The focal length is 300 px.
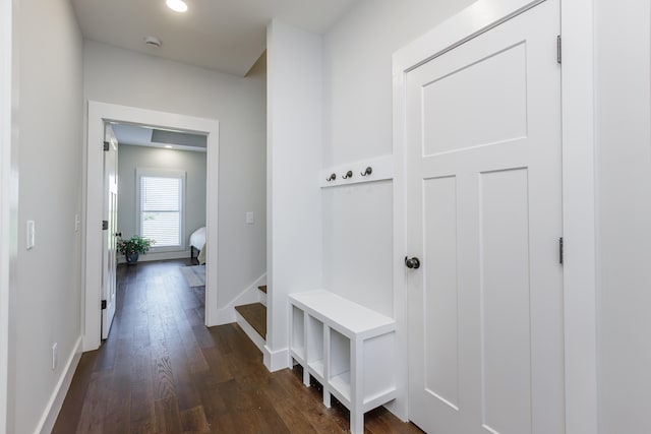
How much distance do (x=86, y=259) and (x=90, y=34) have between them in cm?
181

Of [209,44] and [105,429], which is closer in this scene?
[105,429]

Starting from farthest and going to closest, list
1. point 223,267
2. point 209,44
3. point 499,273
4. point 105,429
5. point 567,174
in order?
1. point 223,267
2. point 209,44
3. point 105,429
4. point 499,273
5. point 567,174

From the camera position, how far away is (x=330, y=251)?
2297mm

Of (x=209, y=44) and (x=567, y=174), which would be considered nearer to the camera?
(x=567, y=174)

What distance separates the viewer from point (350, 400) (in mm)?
1586

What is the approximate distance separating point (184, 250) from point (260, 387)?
5772 mm

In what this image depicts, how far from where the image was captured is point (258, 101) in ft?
10.7

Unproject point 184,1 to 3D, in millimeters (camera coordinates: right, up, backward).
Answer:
(-940, 1439, -2010)

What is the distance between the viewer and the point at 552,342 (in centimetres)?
107

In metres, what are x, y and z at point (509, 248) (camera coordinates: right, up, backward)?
(0.73, -0.13, -1.19)

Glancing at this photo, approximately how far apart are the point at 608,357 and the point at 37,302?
2.28 m

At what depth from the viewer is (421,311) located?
1560mm

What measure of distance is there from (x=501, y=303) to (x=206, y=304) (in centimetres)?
264

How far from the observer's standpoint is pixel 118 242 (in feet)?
19.7

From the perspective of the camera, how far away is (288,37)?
2258 millimetres

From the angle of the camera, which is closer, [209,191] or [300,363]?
[300,363]

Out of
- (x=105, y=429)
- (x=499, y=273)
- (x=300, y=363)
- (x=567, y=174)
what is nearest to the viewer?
(x=567, y=174)

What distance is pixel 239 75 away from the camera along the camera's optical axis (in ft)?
10.3

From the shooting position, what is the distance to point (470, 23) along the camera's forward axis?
4.27 ft

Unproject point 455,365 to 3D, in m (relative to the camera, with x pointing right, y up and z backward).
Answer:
(0.60, -0.69, -1.40)

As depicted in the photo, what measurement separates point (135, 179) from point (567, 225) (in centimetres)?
739

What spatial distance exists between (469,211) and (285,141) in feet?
4.64
